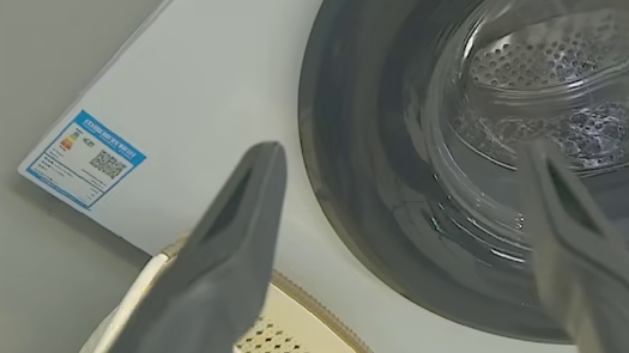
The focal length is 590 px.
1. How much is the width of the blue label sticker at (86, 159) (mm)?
approximately 64 mm
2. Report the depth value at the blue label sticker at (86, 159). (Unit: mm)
approximately 516 mm
